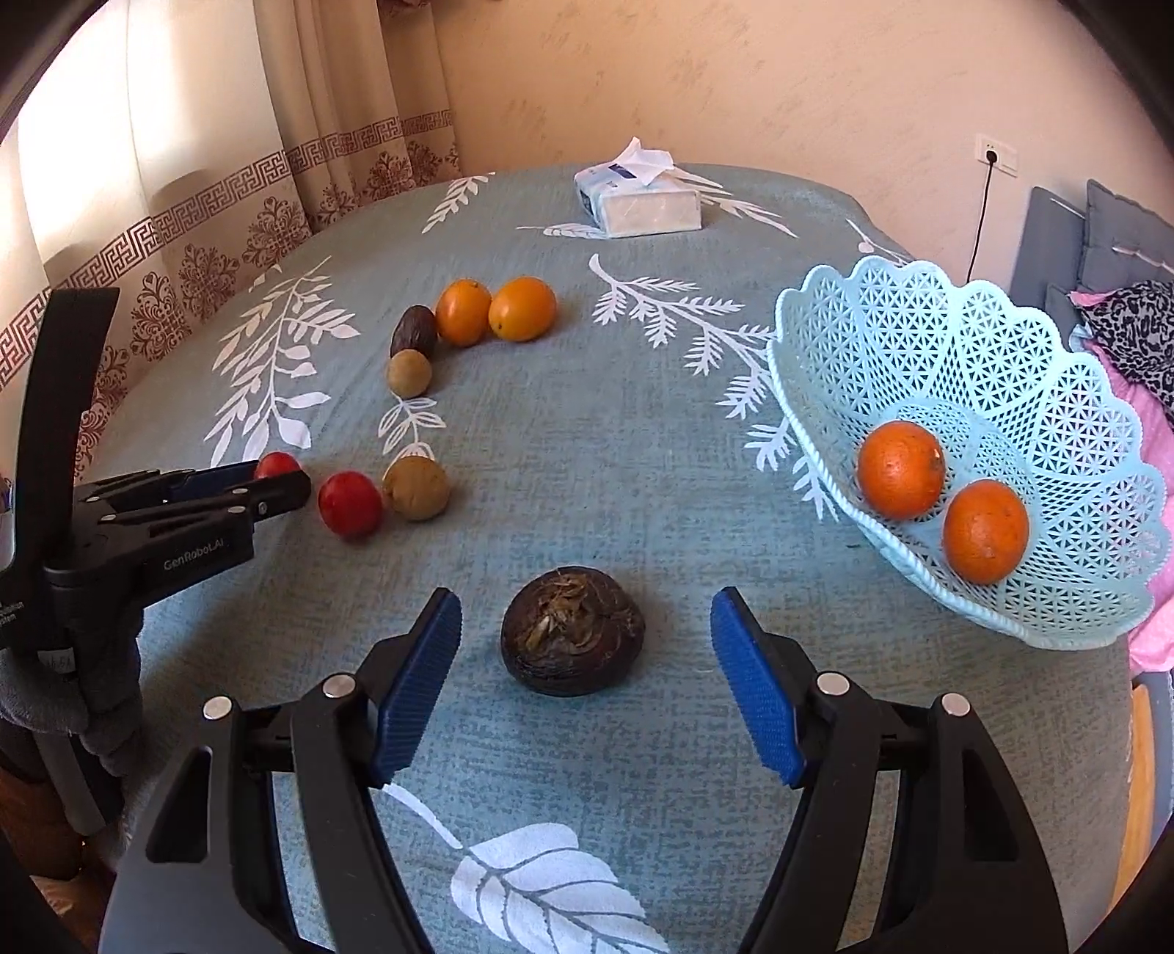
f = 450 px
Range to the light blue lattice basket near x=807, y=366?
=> 17.4 cm
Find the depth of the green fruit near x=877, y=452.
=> I don't see the green fruit anywhere in the frame.
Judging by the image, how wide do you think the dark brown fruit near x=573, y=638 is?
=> 4.0 cm
